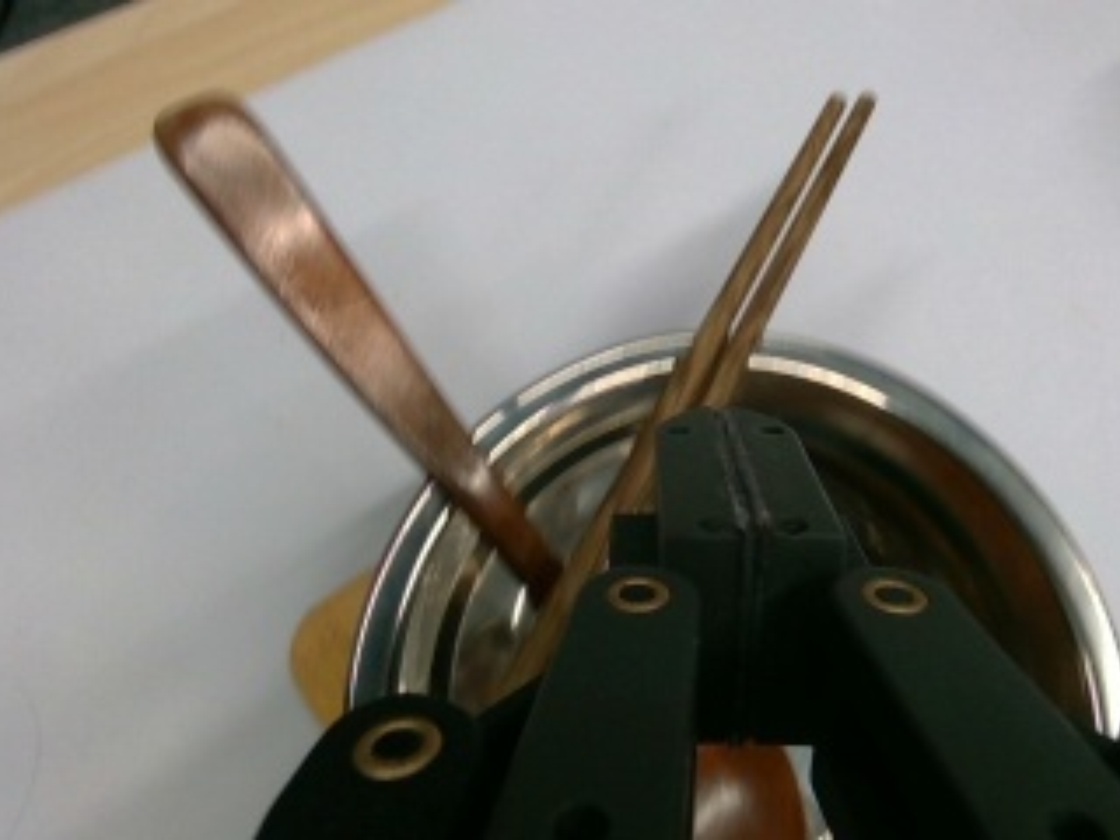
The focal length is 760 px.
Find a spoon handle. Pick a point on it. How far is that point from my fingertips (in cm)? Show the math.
Where the fingertips would meet: pixel (715, 470), depth: about 11.4 cm
Spoon handle: pixel (222, 152), depth: about 12.3 cm
Forward = object depth - fingertip depth = 12.3 - 11.4 = 0.9 cm
Right of the fingertips: about -8.0 cm
Down from the fingertips: about -5.1 cm
Straight-line distance = sqrt(forward^2 + right^2 + down^2) = sqrt(0.9^2 + (-8.0)^2 + (-5.1)^2) = 9.5 cm
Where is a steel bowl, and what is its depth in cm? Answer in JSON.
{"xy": [946, 516], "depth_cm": 15.6}
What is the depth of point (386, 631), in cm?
13.0
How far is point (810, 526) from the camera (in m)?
0.082
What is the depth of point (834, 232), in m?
0.235
